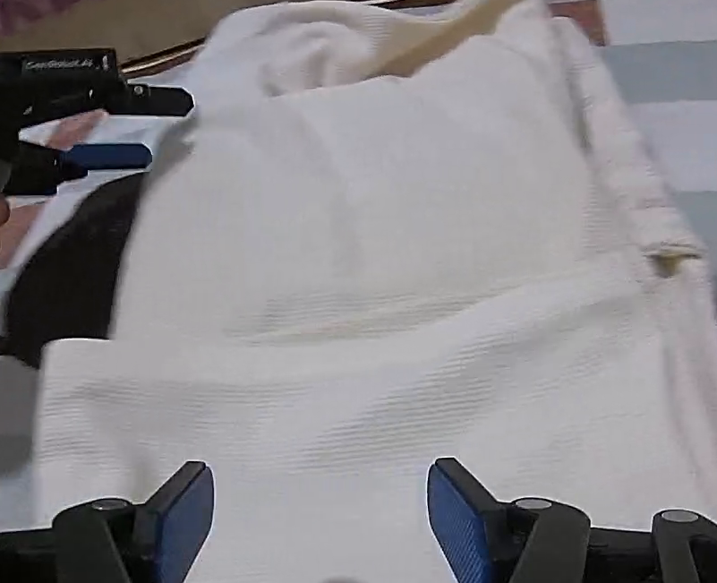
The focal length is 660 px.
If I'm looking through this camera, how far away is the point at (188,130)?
38.9cm
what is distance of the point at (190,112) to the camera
38.5cm
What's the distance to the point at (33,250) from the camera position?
45.4cm
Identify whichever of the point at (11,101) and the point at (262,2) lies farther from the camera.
the point at (262,2)
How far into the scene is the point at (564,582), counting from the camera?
7.4cm
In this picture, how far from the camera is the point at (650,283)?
23.9cm
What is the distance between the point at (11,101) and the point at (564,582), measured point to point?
32.6cm
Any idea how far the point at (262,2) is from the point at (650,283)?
43.8cm
